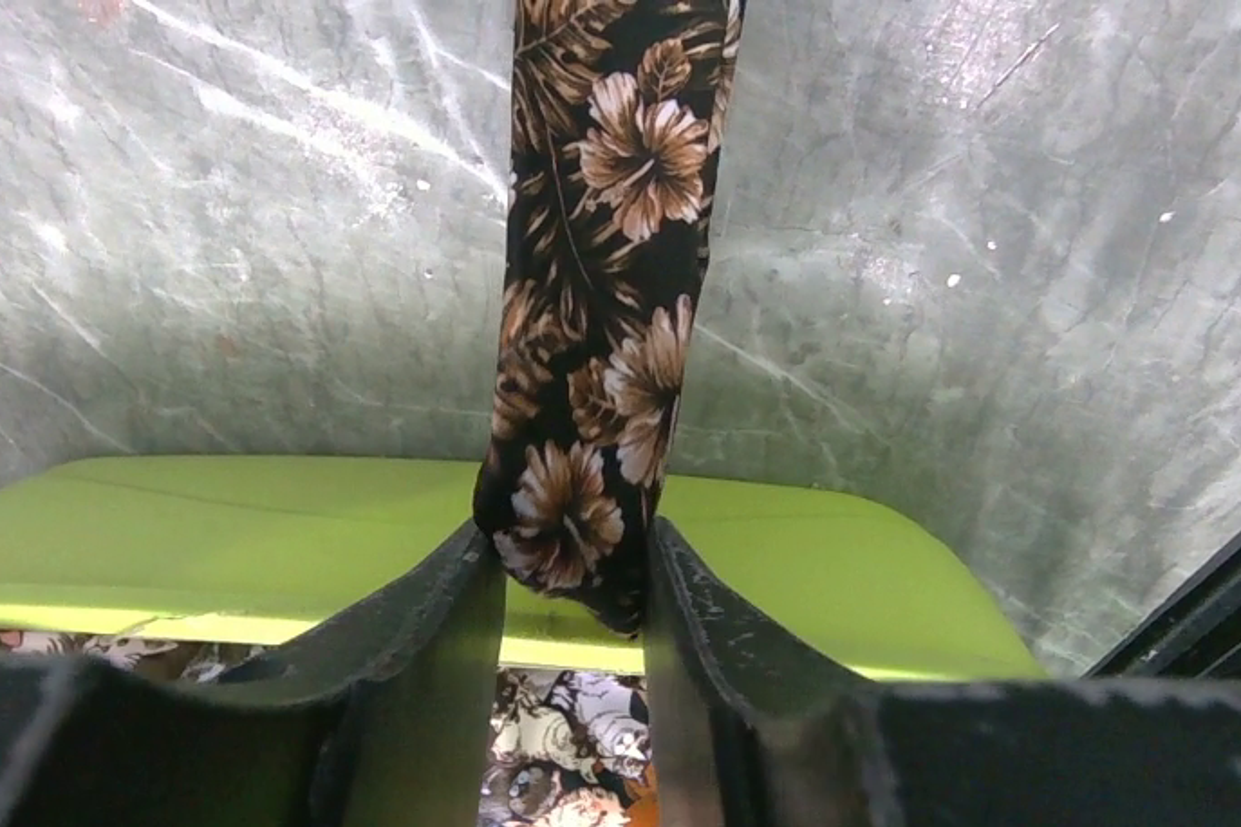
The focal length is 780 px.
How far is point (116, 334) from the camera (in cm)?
21.6
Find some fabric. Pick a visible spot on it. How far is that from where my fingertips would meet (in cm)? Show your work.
Where the fingertips would meet: pixel (574, 530), depth ≈ 14.9 cm
Fabric: pixel (622, 62), depth ≈ 11.2 cm
Ahead = object depth - fingertip depth = 11.2 - 14.9 = -3.7 cm
Right of the fingertips ≈ 0.8 cm
Down from the fingertips ≈ -7.2 cm
Distance = √(ahead² + right² + down²) = √((-3.7)² + 0.8² + (-7.2)²) = 8.1 cm
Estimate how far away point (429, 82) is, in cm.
16.5
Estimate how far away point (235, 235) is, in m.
0.193
